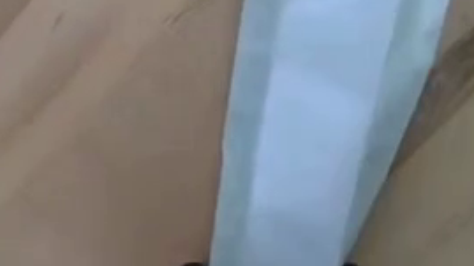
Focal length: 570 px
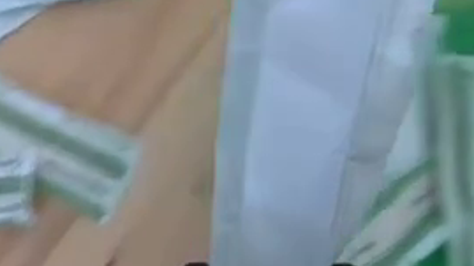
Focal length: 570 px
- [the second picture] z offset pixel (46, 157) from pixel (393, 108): 122 millimeters
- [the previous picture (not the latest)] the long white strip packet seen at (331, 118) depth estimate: 101 millimeters
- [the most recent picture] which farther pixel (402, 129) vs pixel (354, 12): pixel (402, 129)
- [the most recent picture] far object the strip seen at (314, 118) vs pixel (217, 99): pixel (217, 99)
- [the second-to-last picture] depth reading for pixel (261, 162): 103 millimeters
